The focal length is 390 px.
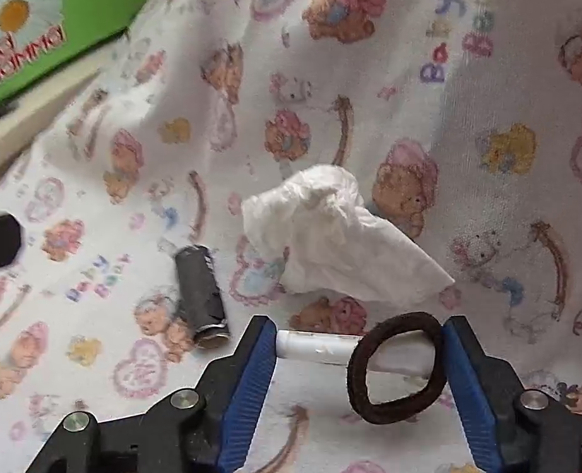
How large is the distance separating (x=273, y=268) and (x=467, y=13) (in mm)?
131

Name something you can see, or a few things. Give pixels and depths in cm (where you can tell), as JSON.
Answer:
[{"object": "brown hair tie", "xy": [395, 377]}, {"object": "crumpled white tissue", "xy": [335, 235], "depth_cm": 13.0}, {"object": "teddy-bear-print cloth", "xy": [550, 52], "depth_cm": 8.4}, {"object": "white stick", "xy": [316, 347], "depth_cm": 11.7}, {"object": "dark battery", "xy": [199, 298], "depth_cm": 16.1}]

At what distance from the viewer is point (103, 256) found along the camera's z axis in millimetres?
196

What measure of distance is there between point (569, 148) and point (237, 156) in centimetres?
14.3

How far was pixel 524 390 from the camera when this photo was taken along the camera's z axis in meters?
0.07

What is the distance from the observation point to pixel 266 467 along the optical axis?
123mm

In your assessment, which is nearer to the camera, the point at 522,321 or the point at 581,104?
the point at 581,104

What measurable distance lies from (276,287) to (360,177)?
64 mm

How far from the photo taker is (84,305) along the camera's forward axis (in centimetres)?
17.7

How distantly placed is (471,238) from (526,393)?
63mm

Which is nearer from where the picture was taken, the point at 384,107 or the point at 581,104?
the point at 581,104

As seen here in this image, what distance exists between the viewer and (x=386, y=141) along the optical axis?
0.13m

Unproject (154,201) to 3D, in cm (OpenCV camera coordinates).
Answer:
(-7.7, -1.9, 21.0)

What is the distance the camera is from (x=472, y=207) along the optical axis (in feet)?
0.38

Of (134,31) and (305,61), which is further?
(134,31)

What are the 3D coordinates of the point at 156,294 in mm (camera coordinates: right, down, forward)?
(-65, 28, 178)

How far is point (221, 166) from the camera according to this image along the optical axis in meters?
0.19

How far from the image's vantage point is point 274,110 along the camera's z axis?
15.9 centimetres
